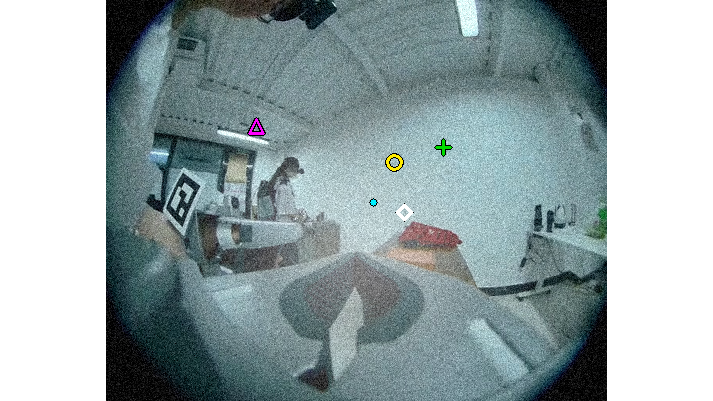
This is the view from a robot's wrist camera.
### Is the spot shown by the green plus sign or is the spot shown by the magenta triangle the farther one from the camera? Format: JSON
{"value": "spot shown by the magenta triangle"}

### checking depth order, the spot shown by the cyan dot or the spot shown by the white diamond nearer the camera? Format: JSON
{"value": "spot shown by the white diamond"}

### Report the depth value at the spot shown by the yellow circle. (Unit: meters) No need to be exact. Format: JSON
{"value_m": 1.4}

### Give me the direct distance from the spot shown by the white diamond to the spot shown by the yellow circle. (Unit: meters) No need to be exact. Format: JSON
{"value_m": 0.6}

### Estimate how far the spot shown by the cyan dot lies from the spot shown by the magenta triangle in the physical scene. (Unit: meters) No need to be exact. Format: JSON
{"value_m": 3.4}

